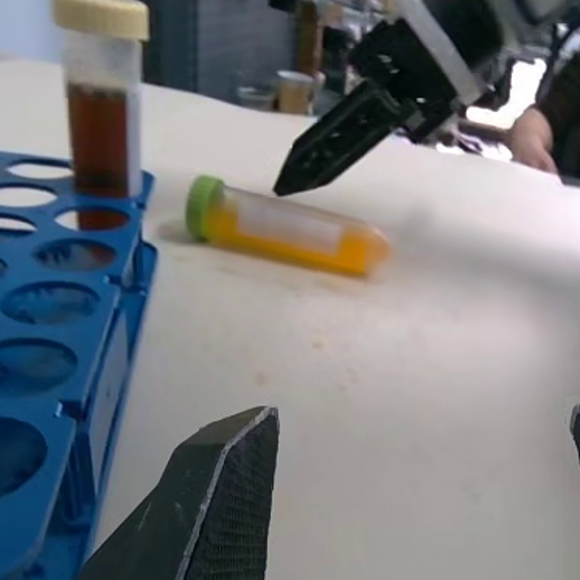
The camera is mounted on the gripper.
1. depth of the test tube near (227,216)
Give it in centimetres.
Roughly 33.2 centimetres
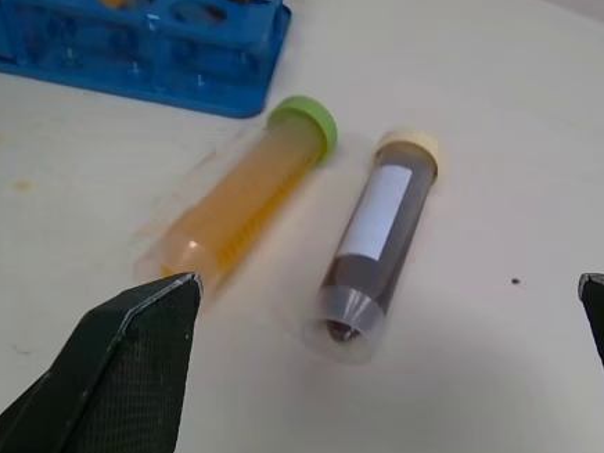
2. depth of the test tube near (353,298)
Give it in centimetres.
Roughly 20.3 centimetres
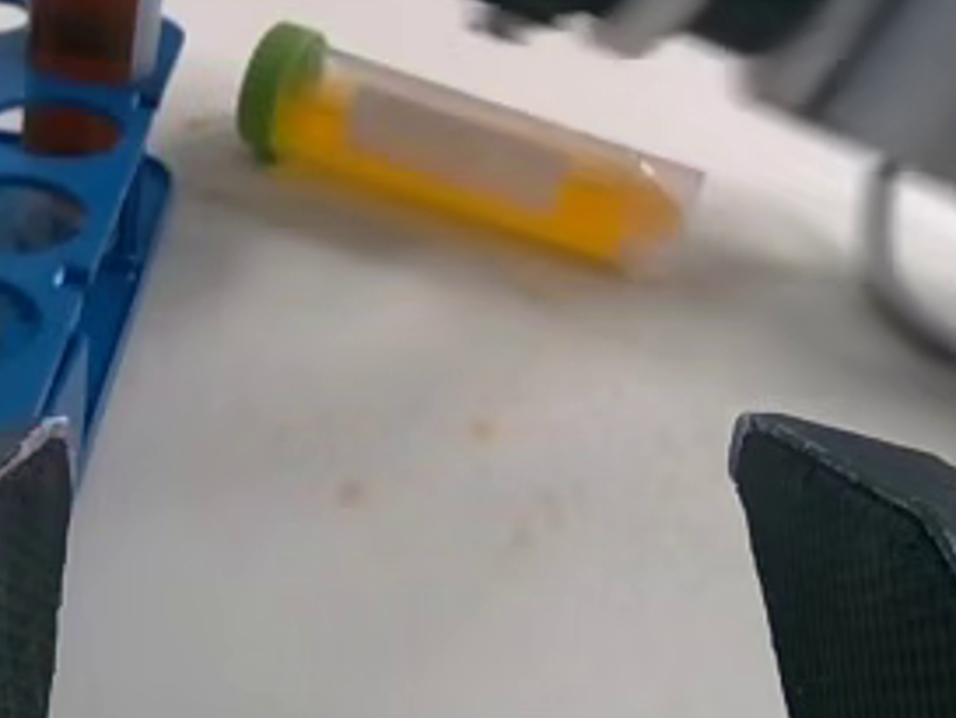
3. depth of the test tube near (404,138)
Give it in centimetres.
Roughly 34.6 centimetres
